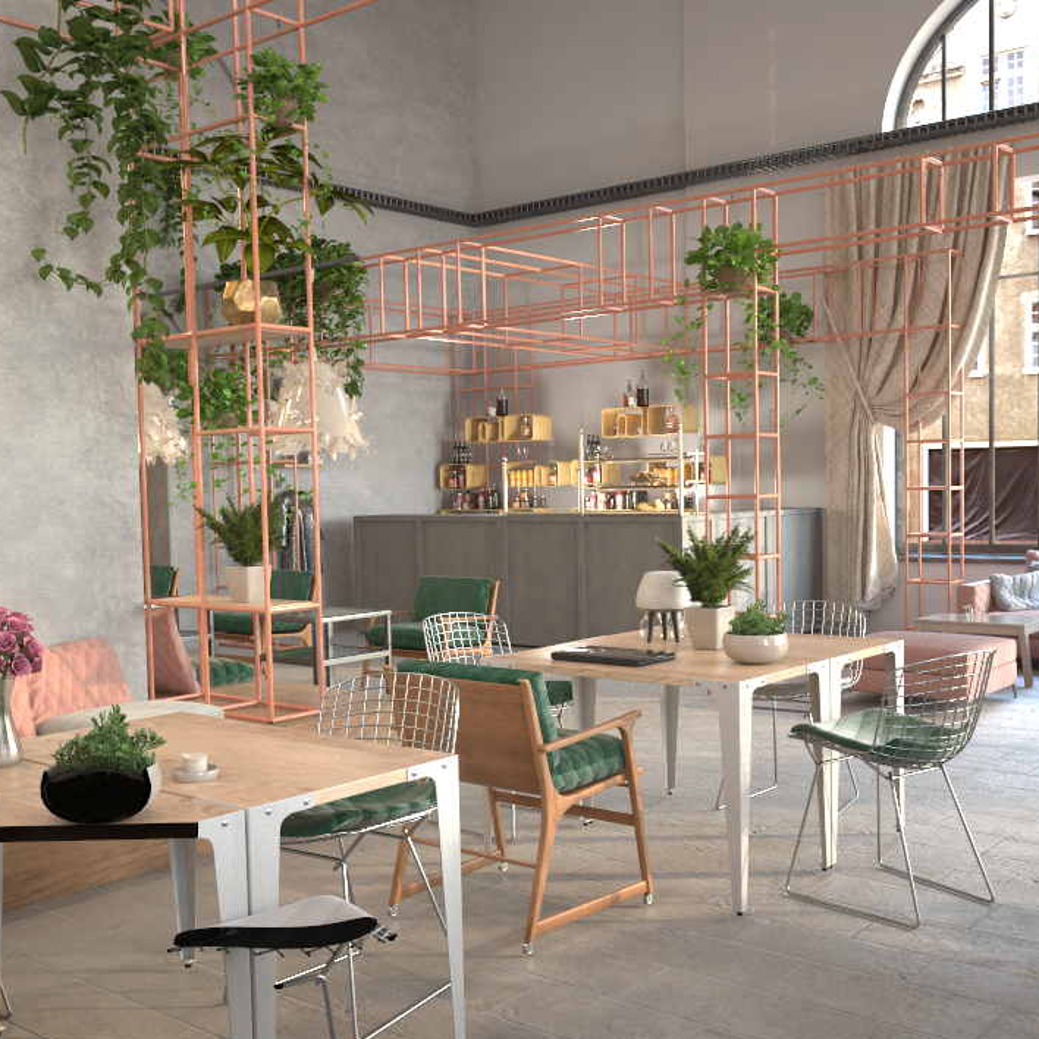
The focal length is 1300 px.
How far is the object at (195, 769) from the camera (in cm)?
318.7
